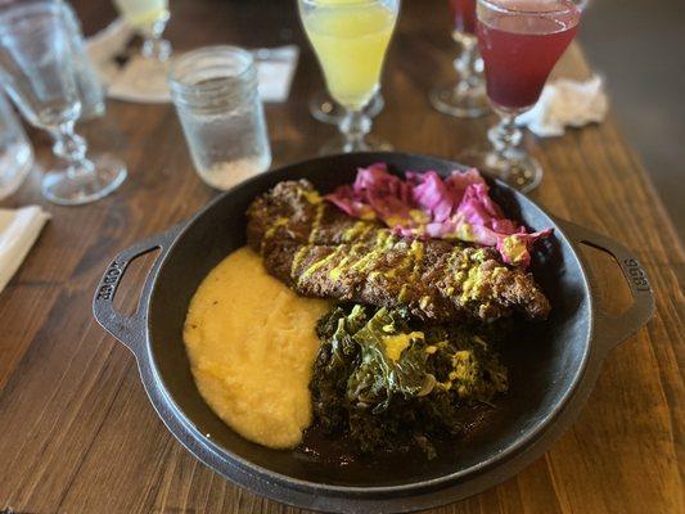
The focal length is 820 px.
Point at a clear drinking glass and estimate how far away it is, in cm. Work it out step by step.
Location: (221, 113)
Edges: (204, 48), (238, 181)
Span in pixels = sqrt((238 - 204)^2 + (181 - 48)^2) = 137 px
Real span: about 10.3 cm
Depth = focal length * real span / span in pixels = 820 * 10.3 / 137 = 61.6 cm
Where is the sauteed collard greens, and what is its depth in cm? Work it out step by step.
Location: (401, 377)
Edges: (311, 382), (504, 372)
Span in pixels = sqrt((504 - 311)^2 + (382 - 372)^2) = 193 px
Real span: about 11.0 cm
Depth = focal length * real span / span in pixels = 820 * 11.0 / 193 = 46.7 cm
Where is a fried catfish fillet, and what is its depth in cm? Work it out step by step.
Location: (383, 262)
Edges: (249, 224), (548, 309)
Span in pixels = sqrt((548 - 249)^2 + (309 - 224)^2) = 311 px
Real span: about 19.2 cm
Depth = focal length * real span / span in pixels = 820 * 19.2 / 311 = 50.6 cm
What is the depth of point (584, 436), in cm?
45.9
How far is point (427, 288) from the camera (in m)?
0.489
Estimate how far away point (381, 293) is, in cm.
48.9
